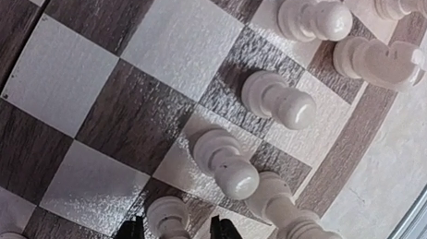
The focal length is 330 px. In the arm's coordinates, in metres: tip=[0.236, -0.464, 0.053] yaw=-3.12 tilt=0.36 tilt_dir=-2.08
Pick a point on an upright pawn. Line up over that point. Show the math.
Upright pawn: at (175, 227)
Where the gripper would land: (177, 232)
Offset right in the image ≈ 0.001 m
Offset up in the image ≈ -0.001 m
Image right, in the arm's axes = (cos(yaw), sin(yaw)) = (cos(-3.12), sin(-3.12)) = (-1.000, -0.022)
Image up, in the arm's axes = (-sin(yaw), cos(yaw)) = (0.022, -1.000)
Move = offset right × image right + offset up × image up = 0.001 × (-1.000, -0.022) + (-0.001) × (0.022, -1.000) = (-0.001, 0.001) m
New position = tip + move = (0.236, -0.464) + (-0.001, 0.001) = (0.235, -0.463) m
Distance to move = √((-0.001)² + 0.001²) = 0.001 m
Lined up to begin with (within 0.02 m)? 0.001 < 0.02, so yes
